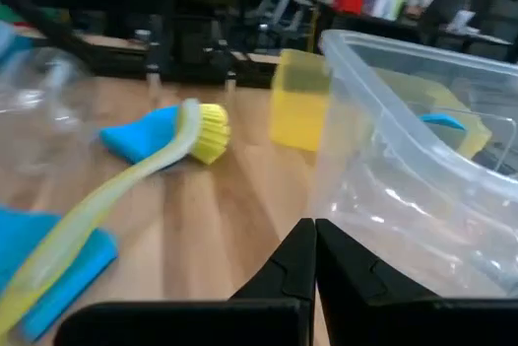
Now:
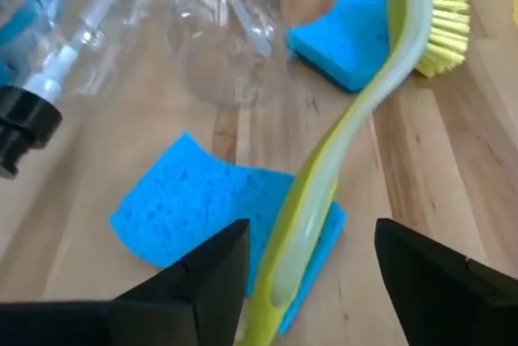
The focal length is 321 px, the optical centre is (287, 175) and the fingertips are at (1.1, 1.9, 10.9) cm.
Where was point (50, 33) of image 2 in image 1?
out of view
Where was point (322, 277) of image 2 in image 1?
[90, 289]
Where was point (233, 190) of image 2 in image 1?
[15, 228]
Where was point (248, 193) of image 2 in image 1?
[31, 229]
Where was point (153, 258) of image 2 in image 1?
out of view
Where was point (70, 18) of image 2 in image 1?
out of view
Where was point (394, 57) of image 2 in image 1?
[171, 144]
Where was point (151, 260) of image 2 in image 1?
out of view
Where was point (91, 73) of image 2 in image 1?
out of view
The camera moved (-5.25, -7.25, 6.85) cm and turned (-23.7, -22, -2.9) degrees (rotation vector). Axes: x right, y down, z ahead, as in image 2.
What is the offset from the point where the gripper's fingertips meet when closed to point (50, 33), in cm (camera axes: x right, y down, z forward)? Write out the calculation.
Same point in image 1: out of view, so can't triangulate
Depth ~ 19.5 cm
Right of the camera ~ -14.6 cm
Down from the camera ~ -8.8 cm
Offset = (right, down, depth) - fingertips = (-14.6, -8.8, 19.5) - (1.1, 1.9, 10.9) = (-15.7, -10.7, 8.6) cm
Between the fingers? no
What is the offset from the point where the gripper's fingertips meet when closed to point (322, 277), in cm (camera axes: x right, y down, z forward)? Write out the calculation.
Same point in image 1: (90, 289)
Lens distortion: small
Without the rotation = (90, 289) rotated by (23.7, 22, 2.9) degrees = (238, 139)
Disparity in y = 139 - 277 = -138 px
Pixels from centre = 139 - 175 = -36 px
Depth = (focal length * move down - pixels from centre * move ahead) / disparity = (321 * (-7.25) - (-36) * 6.85) / (-138) = (-2327.25 - (-246.6)) / (-138) = -2080.65 / (-138) = 15.1 cm
Right of the camera = (x - centre x) * depth / focal length = (322 - 287) * 15.1 / 321 = 1.6 cm
Down from the camera = (y - centre y) * depth / focal length = (277 - 175) * 15.1 / 321 = 4.8 cm
Offset = (right, down, depth) - fingertips = (1.6, 4.8, 15.1) - (1.1, 1.9, 10.9) = (0.5, 2.9, 4.2) cm
Between the fingers? no
